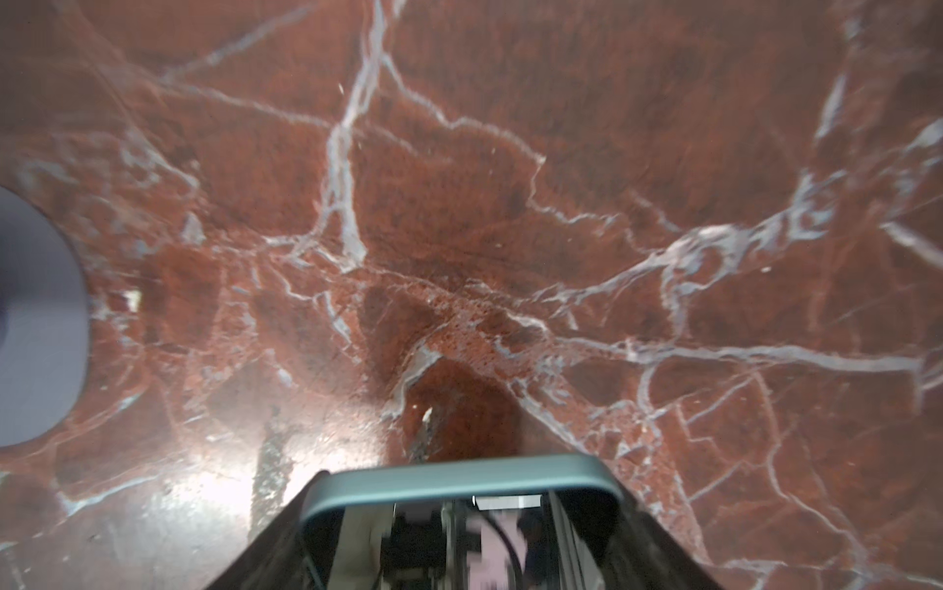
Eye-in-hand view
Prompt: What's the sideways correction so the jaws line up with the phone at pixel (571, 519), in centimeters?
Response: 3.0 cm to the right.

